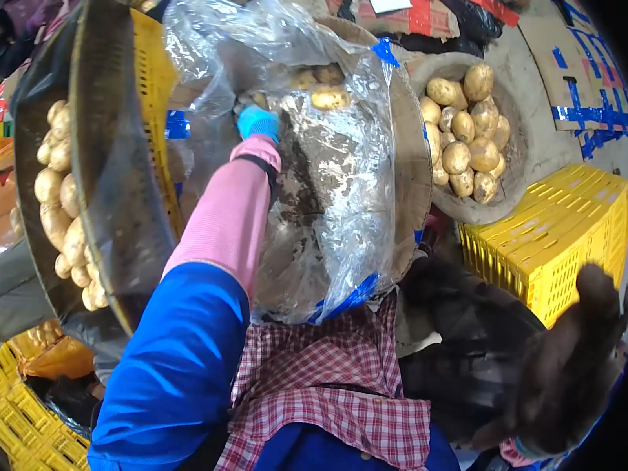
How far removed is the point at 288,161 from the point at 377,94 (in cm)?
29.5

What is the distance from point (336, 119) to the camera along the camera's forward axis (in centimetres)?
48.6

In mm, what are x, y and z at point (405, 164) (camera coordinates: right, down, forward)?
(155, -116, 370)

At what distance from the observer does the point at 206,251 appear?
0.707ft

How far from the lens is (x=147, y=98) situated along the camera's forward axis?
285mm

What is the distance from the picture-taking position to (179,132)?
31.5cm

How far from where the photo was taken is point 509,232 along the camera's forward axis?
38.2cm

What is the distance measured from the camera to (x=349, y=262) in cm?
37.7

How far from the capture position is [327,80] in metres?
0.43

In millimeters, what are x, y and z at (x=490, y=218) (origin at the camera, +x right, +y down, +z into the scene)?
(400, -32, 434)

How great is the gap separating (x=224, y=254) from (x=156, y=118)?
11.57 inches

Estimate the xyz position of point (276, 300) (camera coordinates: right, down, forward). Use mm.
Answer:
(-60, 107, 386)

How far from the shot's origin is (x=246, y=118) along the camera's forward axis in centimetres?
43.8

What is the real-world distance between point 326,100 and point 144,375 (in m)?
0.53

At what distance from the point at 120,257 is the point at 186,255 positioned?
103mm

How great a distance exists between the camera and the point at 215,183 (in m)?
0.29

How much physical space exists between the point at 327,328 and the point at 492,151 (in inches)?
20.54

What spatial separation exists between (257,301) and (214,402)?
0.809 ft
